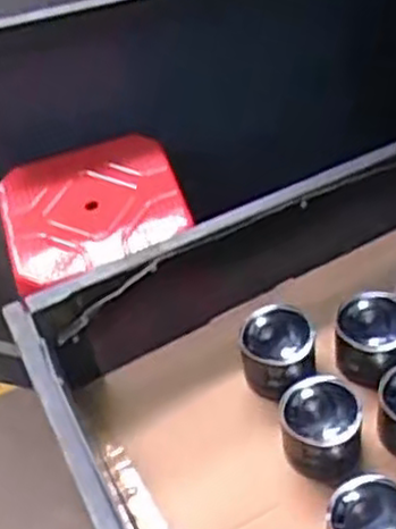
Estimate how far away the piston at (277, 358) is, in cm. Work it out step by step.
Endpoints: (276, 304), (276, 401)
Actual size ≈ 11.3 cm
Size in the image = 401 - 304 = 97 px
Focal length ≈ 810 px
Depth = focal length · actual size / size in the image = 810 · 11.3 / 97 = 94.4 cm
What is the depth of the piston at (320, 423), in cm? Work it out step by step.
Endpoints: (328, 375), (328, 485)
Actual size ≈ 12.0 cm
Size in the image = 485 - 375 = 110 px
Depth = focal length · actual size / size in the image = 810 · 12.0 / 110 = 88.4 cm
